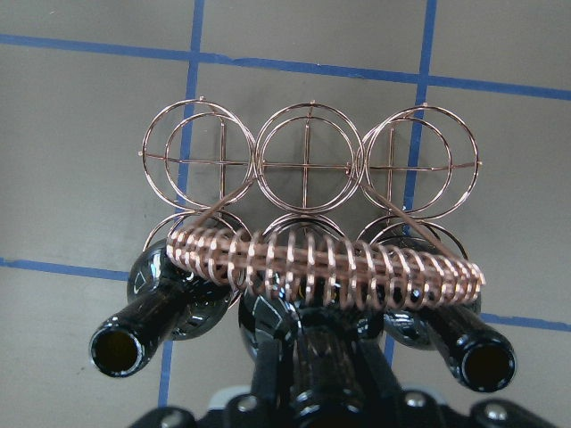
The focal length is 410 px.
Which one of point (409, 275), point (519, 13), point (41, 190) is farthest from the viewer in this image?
point (41, 190)

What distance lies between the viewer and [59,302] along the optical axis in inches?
17.76

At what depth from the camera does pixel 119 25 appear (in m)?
0.43

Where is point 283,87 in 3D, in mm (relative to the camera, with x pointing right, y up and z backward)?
(-8, 128, -426)

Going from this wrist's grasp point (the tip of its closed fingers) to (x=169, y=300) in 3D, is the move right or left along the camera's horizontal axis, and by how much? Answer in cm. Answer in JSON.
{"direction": "left", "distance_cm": 7.6}

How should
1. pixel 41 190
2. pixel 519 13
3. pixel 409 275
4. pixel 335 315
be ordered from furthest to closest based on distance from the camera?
pixel 41 190 > pixel 519 13 > pixel 335 315 > pixel 409 275

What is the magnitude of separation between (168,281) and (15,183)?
31.0 cm

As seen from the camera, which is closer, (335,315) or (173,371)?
(335,315)

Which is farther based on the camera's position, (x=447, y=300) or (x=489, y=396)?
(x=489, y=396)

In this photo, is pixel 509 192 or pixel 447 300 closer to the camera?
pixel 447 300

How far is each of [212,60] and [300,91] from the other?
0.315 ft

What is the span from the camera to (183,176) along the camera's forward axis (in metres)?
0.44

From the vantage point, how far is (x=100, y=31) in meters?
0.43

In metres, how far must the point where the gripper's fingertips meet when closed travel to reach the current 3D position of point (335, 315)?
0.02

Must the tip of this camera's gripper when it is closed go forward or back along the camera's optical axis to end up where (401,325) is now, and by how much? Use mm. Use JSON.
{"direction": "forward", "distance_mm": 114}

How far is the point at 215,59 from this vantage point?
42.6 centimetres

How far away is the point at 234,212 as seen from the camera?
0.43 meters

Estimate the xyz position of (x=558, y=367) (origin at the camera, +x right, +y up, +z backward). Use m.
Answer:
(0.286, -0.167, -0.436)

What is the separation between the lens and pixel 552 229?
42.6cm

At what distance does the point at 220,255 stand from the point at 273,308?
7.2 cm

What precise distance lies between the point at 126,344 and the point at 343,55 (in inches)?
13.63

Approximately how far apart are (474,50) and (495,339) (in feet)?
1.10

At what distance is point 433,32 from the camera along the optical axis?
41.7 cm

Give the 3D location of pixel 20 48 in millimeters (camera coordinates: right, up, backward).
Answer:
(-286, 172, -432)

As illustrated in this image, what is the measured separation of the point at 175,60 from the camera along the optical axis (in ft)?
1.40

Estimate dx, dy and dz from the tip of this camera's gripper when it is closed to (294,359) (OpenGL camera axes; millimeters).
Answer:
(-10, 11, 24)

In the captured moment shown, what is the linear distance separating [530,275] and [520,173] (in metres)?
0.11
